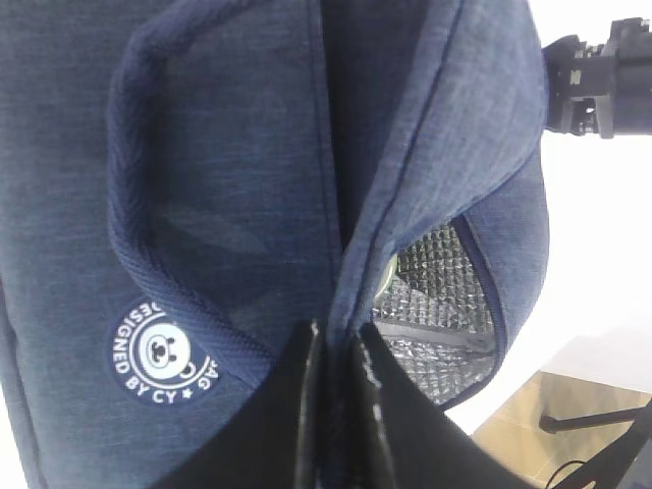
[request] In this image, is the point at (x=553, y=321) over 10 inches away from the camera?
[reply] yes
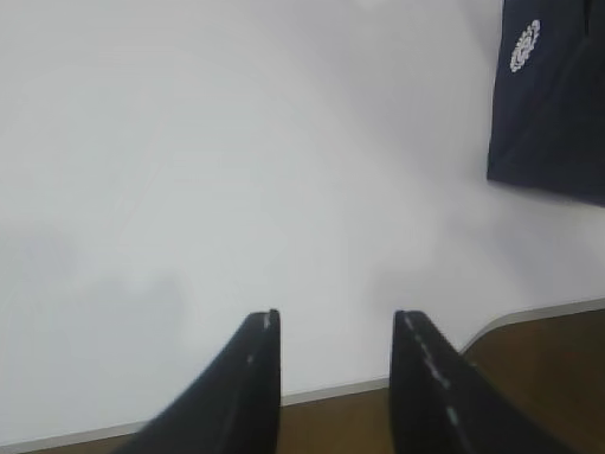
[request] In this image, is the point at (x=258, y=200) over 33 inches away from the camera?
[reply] no
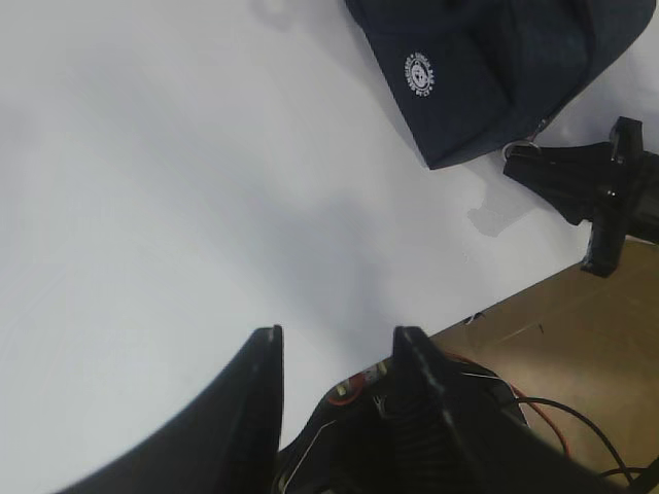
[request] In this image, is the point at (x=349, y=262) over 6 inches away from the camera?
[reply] yes
